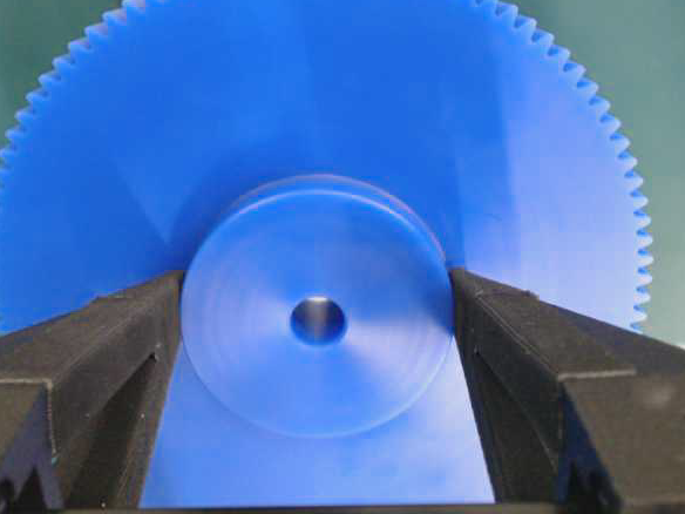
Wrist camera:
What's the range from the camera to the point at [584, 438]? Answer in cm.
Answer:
Somewhere near 9.0 cm.
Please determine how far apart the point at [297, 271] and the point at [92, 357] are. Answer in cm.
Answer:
Close to 5.6 cm.
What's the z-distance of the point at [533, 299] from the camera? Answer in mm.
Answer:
Looks like 131 mm.
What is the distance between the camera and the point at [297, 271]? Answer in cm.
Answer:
I'd estimate 16.1 cm.
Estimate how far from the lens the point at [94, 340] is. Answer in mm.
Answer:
116 mm, roughly.
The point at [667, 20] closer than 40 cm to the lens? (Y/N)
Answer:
Y
